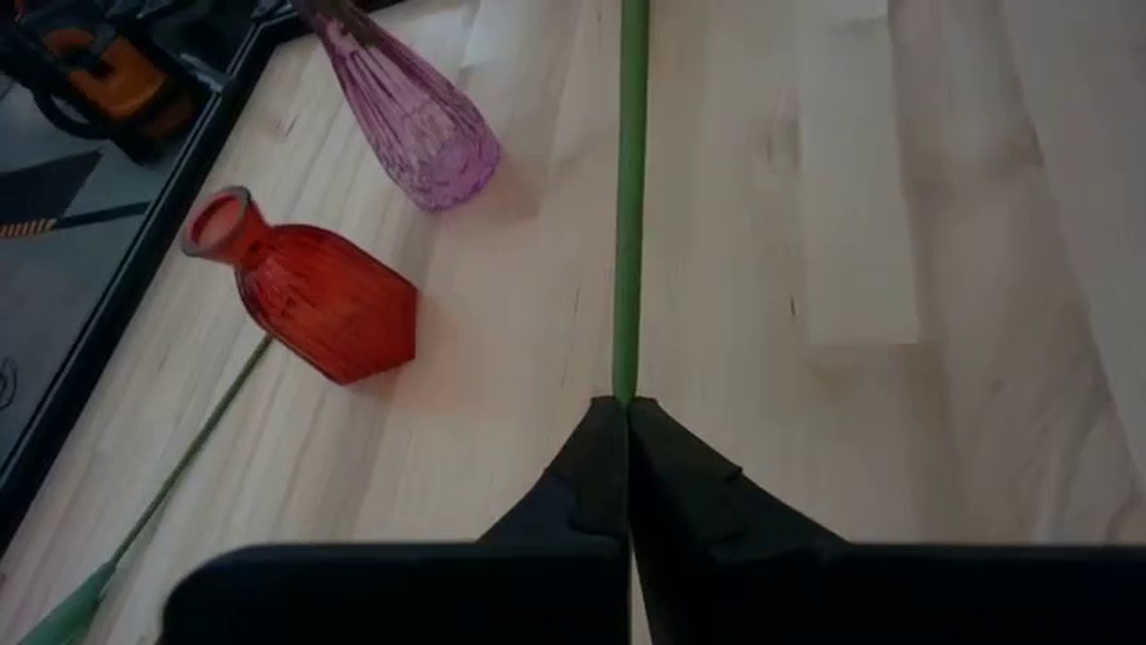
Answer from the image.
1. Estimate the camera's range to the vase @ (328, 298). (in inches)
11.0 inches.
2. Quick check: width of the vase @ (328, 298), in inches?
2.3 inches.
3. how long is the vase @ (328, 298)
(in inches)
4.7 inches.
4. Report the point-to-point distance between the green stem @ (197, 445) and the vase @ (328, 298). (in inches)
5.9 inches.
